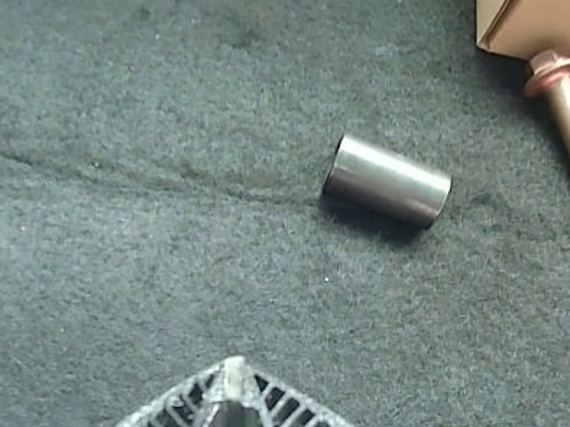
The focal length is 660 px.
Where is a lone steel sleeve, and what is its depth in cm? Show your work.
Pixel: (388, 180)
Endpoints: (334, 164), (443, 206)
Apparent span = sqrt((443 - 334)**2 + (206 - 164)**2) = 117 px
Real span ~ 3.3 cm
Depth = focal length * real span / apparent span = 660 * 3.3 / 117 = 18.6 cm
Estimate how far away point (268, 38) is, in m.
0.207
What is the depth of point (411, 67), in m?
0.216
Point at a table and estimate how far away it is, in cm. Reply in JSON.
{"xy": [22, 128], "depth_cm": 17.8}
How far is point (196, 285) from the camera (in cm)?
17.2
